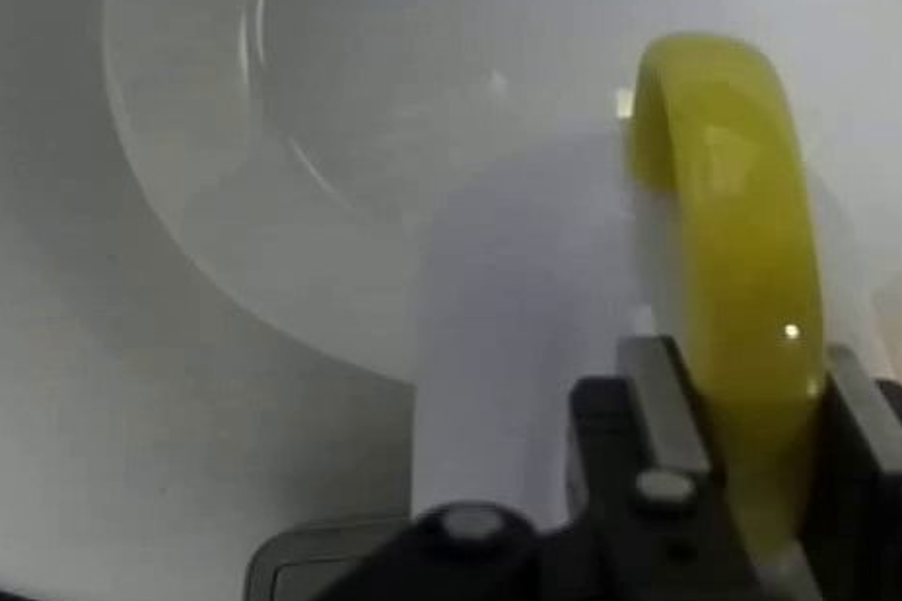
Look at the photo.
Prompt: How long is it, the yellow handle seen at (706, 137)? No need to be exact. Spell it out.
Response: six centimetres

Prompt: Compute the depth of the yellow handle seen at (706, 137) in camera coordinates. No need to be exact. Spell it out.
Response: sixteen centimetres

